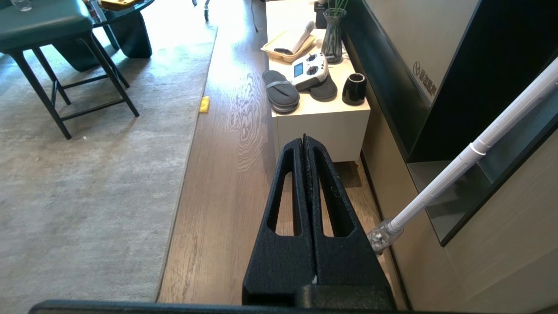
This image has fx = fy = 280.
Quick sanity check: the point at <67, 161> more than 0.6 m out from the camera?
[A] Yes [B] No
A
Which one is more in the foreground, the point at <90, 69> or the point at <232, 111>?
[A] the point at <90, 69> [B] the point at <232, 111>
B
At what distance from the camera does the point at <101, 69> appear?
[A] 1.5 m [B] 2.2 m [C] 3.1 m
B
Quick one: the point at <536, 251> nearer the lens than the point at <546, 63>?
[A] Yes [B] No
A
